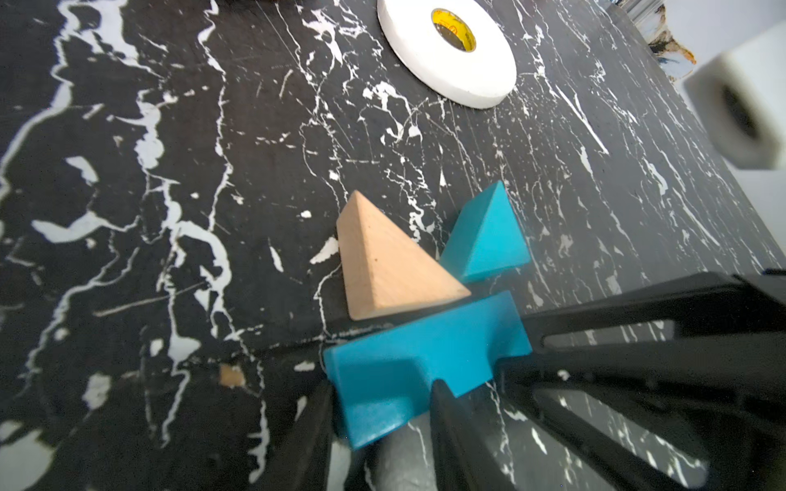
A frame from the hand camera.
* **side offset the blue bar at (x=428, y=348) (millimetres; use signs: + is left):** -15
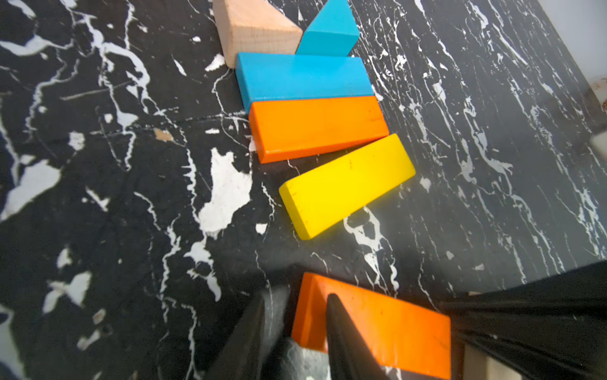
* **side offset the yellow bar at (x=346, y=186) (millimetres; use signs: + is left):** -28
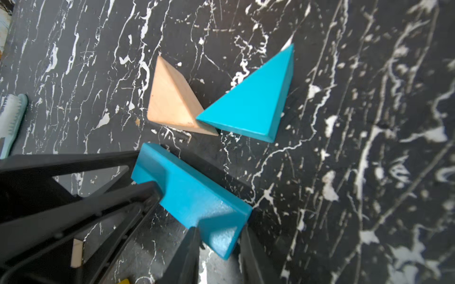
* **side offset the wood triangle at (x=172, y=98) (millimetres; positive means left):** +30
